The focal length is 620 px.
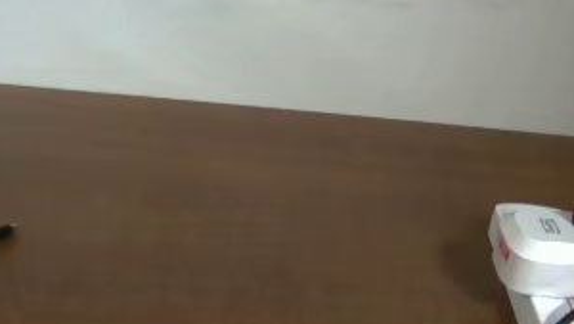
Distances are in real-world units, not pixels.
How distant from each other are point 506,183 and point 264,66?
249 mm

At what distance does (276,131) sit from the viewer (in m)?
0.587

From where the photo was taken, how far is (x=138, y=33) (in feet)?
1.981

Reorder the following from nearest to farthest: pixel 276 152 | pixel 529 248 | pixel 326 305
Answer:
pixel 529 248 → pixel 326 305 → pixel 276 152

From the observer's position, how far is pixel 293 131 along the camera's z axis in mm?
590

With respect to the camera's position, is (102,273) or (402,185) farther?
(402,185)

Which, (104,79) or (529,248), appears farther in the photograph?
(104,79)

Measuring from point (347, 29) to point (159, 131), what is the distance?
200 mm

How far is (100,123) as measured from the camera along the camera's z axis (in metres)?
0.571

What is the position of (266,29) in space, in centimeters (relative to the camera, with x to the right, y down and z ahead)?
(-2.0, -12.6, 59.6)

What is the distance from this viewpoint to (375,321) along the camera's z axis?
14.42 inches

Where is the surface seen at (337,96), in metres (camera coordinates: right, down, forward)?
(0.050, -0.065, 0.623)

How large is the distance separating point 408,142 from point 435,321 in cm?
24.6

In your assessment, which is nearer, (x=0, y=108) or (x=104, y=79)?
(x=0, y=108)

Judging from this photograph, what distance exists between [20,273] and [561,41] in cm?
50.1

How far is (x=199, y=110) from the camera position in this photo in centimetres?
61.5

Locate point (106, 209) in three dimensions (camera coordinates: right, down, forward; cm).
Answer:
(-13.1, 3.5, 44.5)

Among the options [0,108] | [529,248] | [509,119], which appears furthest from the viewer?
[509,119]

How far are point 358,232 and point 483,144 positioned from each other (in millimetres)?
211

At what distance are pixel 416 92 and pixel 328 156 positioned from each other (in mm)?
128

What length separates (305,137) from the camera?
579mm

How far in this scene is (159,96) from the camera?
63.4 centimetres

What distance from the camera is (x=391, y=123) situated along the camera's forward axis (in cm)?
62.1
